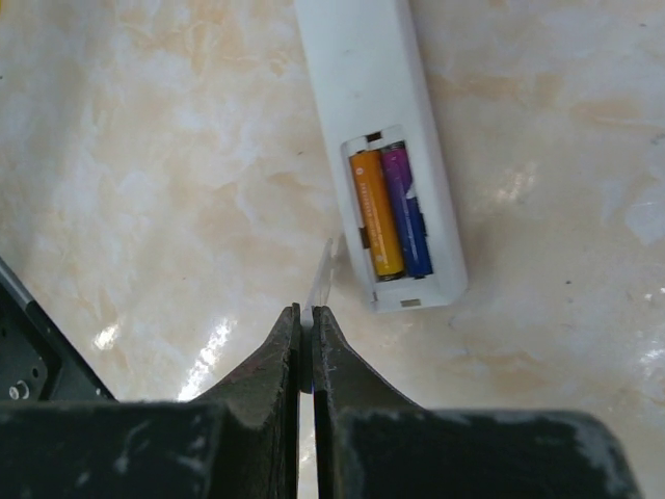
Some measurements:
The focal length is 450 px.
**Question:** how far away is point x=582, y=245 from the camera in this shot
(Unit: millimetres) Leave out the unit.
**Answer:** 146

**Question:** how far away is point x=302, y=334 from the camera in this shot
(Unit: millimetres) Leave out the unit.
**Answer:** 119

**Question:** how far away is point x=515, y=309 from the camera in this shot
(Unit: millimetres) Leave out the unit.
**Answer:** 158

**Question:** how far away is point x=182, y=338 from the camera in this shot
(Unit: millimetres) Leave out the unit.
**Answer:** 235

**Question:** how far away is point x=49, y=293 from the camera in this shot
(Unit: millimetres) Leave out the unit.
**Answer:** 286

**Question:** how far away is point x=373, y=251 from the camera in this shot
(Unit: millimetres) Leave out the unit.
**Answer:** 159

